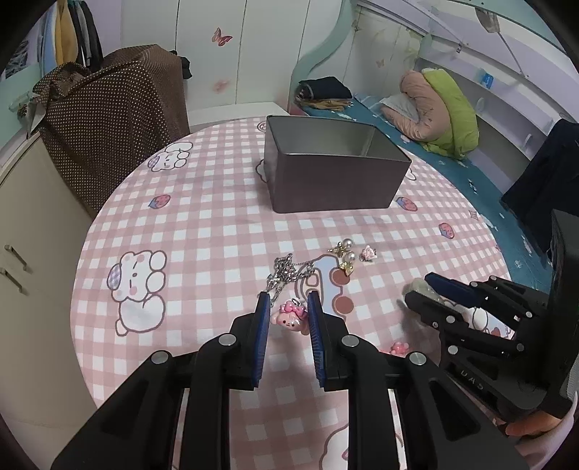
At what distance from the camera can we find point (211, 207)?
0.718 ft

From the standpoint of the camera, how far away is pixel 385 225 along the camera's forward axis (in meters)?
0.234

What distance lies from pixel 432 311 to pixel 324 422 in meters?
0.112

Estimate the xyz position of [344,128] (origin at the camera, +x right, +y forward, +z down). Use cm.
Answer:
(6.8, 25.4, -14.5)

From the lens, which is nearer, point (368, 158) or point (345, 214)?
point (368, 158)

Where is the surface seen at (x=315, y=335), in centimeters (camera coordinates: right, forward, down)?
(1.0, 8.5, 3.8)

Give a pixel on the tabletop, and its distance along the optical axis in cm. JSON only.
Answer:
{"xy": [202, 231], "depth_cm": 19.8}

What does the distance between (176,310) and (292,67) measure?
5.342ft

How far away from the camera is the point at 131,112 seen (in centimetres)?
47.1

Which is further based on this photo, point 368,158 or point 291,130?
point 291,130

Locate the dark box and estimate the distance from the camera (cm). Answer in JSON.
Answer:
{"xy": [332, 184], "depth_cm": 20.7}

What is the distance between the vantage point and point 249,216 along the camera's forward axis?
0.217 m

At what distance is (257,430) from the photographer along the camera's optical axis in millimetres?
105

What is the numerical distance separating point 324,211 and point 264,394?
0.598 ft

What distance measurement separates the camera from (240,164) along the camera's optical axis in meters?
0.272

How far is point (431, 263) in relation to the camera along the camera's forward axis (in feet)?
0.685

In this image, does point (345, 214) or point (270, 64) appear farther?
point (270, 64)

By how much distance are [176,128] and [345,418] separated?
3.305 feet

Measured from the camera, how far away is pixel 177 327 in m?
0.142
